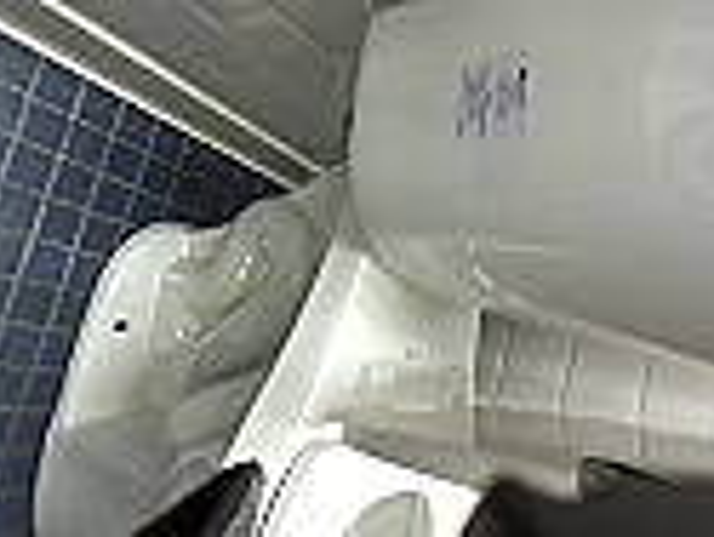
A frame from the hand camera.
The camera is separated from the surface at (77, 299) by 24 in.
Comparing the surface at (65, 151) with the surface at (168, 162), the object at greater depth is the surface at (168, 162).
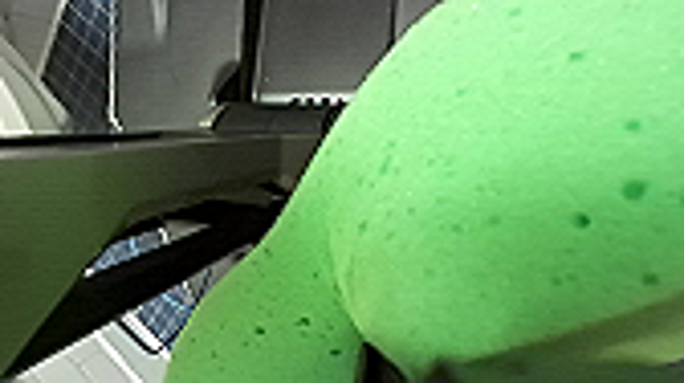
The camera is separated from the surface at (156, 63) by 19 in.
Comparing the surface at (91, 120) with the surface at (181, 34), the object at greater depth is the surface at (91, 120).
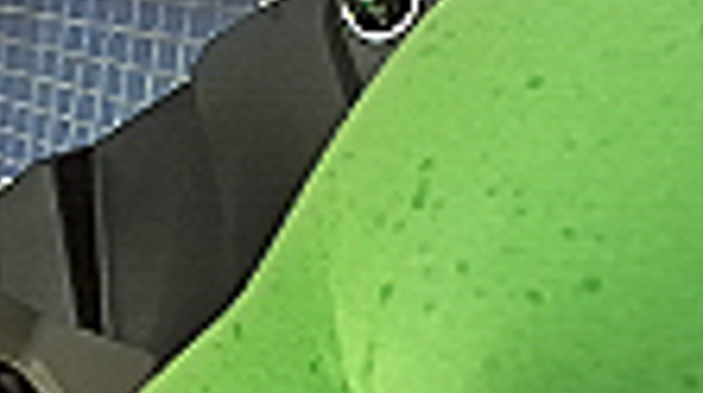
The camera is separated from the blue tiled floor at pixel (79, 60) by 34 in.
Comparing the surface at (3, 129) with the surface at (370, 9), the object at greater depth is the surface at (3, 129).
